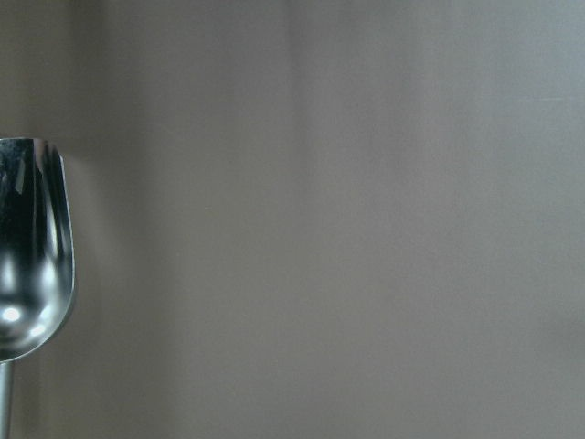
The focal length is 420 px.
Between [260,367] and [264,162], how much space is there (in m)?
0.153

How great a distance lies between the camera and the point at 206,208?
1.006 feet

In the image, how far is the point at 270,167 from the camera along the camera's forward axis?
30.7cm

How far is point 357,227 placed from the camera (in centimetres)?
31.4

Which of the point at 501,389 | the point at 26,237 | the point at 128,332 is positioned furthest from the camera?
the point at 501,389

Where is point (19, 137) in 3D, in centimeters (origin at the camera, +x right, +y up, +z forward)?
(-19.2, 5.6, 29.5)

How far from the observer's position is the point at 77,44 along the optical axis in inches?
11.50

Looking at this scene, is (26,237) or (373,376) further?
(373,376)

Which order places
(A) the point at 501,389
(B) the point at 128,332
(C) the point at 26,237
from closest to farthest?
(C) the point at 26,237, (B) the point at 128,332, (A) the point at 501,389

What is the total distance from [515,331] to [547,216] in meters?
0.092

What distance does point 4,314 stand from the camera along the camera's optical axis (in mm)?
276

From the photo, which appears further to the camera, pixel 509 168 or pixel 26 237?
pixel 509 168

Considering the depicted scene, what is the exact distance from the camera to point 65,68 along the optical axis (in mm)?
293

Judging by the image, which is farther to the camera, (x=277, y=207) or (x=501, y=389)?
(x=501, y=389)

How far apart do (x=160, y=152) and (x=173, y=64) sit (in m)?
0.062

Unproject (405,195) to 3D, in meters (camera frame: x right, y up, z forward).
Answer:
(0.083, 0.017, 0.314)

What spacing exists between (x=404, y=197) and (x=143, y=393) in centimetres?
24.3

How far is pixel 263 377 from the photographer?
12.59 inches

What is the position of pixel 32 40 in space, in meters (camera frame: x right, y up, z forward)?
(-0.180, 0.123, 0.290)

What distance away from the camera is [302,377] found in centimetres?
32.1

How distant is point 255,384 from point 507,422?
0.202m

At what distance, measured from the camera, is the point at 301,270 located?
0.314m

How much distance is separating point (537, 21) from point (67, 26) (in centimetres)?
33.5
